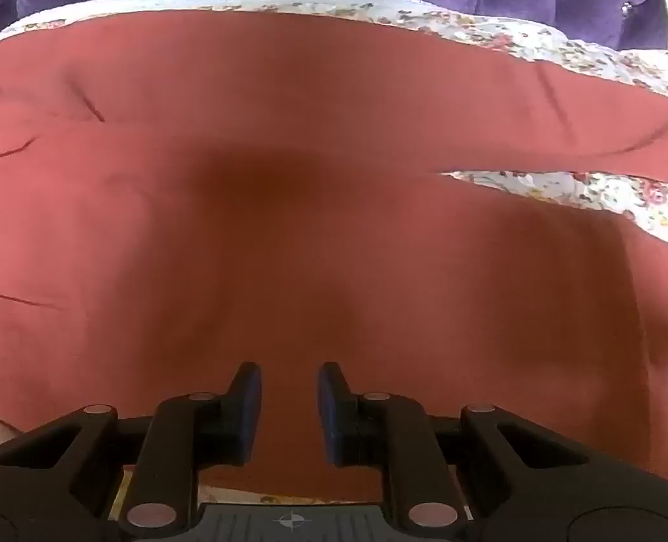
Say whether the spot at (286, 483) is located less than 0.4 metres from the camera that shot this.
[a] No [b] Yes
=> b
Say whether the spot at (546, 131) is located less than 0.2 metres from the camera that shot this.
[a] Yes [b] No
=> b
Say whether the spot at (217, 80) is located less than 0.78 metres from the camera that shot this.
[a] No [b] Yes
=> b
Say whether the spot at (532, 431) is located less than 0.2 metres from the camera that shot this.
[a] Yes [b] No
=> a
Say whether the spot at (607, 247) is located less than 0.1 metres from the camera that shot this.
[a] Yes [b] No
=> b
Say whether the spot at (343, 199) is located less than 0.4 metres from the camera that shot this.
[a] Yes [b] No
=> a
